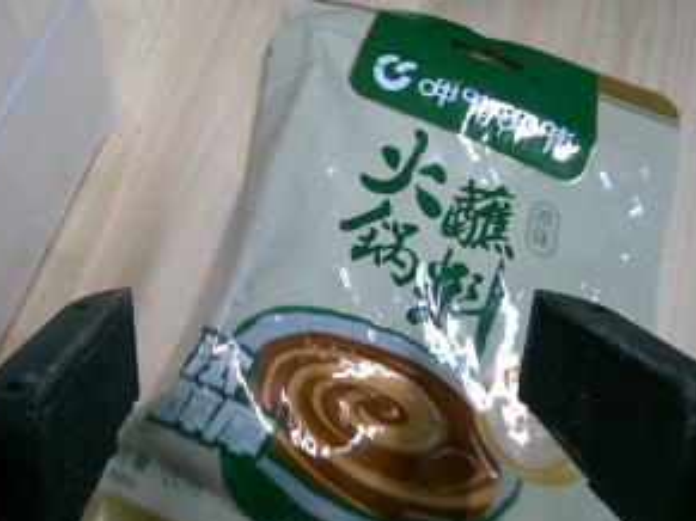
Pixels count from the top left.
The green label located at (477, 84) lies, in relation to the packet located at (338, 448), on the right side of it in the image.
The green label is the target; the vertical direction the packet needs to travel in the image is up.
